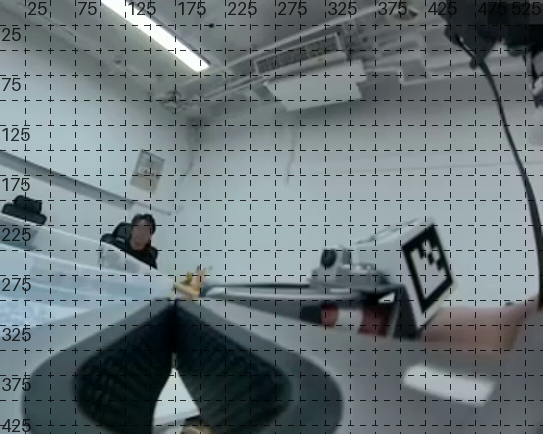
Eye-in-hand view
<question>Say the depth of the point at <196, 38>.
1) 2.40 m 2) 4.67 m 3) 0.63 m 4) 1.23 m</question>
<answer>1</answer>
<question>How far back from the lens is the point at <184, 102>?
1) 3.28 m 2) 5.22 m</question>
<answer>1</answer>
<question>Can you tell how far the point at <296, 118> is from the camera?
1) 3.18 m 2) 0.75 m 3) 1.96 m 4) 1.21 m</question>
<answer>1</answer>
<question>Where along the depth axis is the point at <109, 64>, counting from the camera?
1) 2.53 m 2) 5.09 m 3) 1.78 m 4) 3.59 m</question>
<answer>1</answer>
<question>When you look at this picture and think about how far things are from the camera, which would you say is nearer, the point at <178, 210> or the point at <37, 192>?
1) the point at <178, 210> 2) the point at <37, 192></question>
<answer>2</answer>
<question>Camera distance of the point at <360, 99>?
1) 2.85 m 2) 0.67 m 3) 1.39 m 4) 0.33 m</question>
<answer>1</answer>
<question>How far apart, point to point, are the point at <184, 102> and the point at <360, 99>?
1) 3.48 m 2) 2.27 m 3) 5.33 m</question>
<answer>2</answer>
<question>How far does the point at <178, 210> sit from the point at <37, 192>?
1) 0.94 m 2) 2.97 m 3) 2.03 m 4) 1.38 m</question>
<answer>3</answer>
